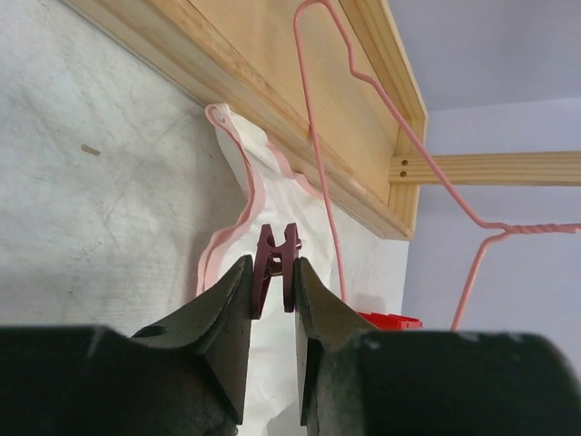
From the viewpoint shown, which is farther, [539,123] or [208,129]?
[539,123]

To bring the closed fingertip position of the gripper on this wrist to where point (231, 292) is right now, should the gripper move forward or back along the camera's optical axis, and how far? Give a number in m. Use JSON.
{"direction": "back", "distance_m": 0.049}

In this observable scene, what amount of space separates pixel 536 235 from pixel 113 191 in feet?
2.62

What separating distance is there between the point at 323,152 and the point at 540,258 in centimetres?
63.8

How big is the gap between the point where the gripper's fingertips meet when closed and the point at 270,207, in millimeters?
187

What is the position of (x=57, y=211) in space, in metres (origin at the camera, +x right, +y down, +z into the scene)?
(-0.118, -0.006, 0.180)

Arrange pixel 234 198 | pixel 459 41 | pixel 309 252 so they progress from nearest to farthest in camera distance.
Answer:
pixel 234 198 → pixel 309 252 → pixel 459 41

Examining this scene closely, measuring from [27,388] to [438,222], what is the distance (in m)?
0.88

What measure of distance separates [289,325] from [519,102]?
35.80 inches

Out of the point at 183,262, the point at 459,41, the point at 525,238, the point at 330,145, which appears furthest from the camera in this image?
the point at 525,238

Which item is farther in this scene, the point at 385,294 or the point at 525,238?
the point at 525,238

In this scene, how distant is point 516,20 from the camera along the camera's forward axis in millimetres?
547

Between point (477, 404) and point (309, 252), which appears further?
point (309, 252)

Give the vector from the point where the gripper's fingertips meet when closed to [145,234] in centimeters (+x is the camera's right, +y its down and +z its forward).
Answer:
(-8.5, -0.9, 7.6)

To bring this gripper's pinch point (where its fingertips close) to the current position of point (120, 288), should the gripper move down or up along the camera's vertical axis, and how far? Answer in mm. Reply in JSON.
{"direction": "down", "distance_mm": 23}

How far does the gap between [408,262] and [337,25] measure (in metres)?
0.58

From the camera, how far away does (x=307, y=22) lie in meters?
0.36

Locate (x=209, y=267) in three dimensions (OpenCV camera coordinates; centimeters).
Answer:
(-5.6, 3.2, 25.3)

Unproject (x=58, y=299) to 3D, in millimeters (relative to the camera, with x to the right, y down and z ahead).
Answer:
(-119, 40, 183)

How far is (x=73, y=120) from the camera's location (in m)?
0.18

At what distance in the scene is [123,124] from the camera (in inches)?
8.16

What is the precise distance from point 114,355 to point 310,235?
0.37 metres

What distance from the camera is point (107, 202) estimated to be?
202 mm

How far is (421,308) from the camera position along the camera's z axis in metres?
0.81

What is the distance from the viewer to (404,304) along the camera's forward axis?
0.83m

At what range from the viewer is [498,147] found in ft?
2.58

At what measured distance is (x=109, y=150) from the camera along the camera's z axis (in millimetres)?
201
